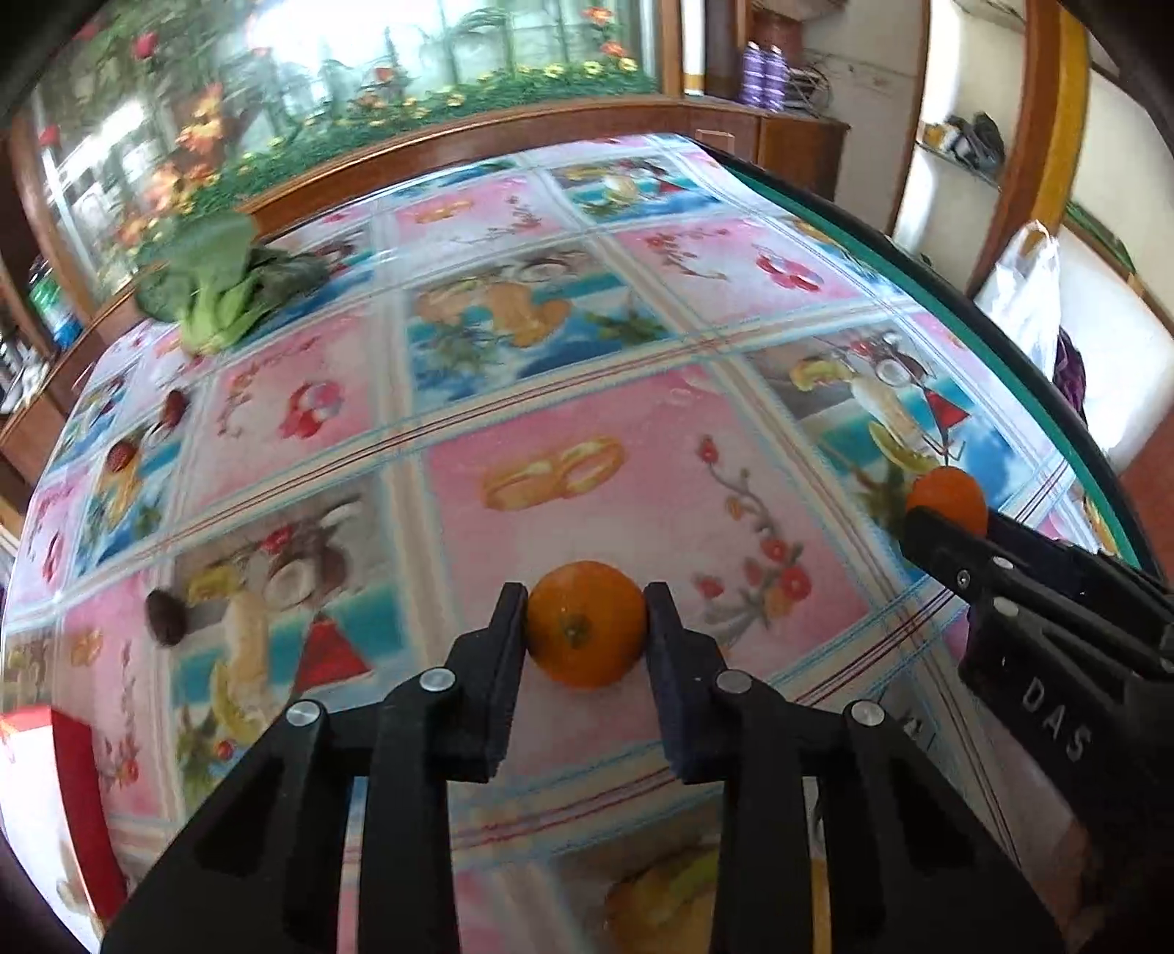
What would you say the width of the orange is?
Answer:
3 cm
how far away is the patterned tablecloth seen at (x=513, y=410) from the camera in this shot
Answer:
18 cm
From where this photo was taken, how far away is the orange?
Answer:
10 cm
